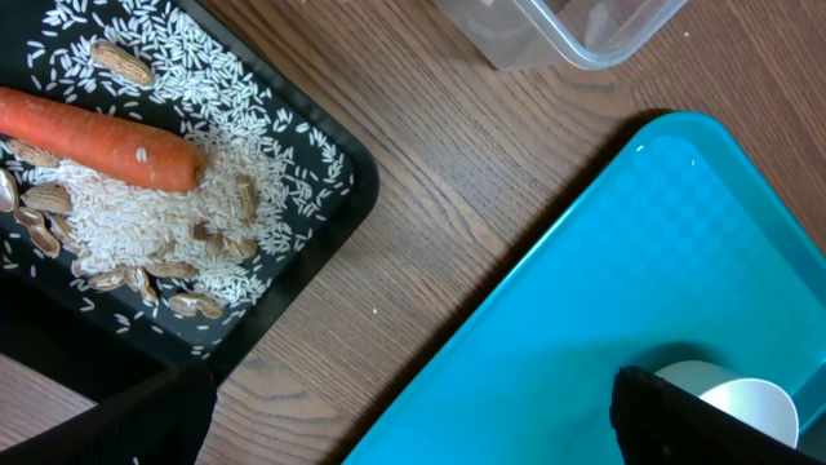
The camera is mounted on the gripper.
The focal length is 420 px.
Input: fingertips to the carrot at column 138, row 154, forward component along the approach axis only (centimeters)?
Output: 12.1cm
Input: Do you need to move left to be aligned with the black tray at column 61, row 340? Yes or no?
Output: yes
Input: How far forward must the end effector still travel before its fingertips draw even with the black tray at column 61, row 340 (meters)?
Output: 0.103m
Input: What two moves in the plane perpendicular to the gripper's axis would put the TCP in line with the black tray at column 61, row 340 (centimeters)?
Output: left by 18.8cm, down by 7.7cm
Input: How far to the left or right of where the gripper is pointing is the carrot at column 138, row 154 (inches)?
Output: left by 5.1in
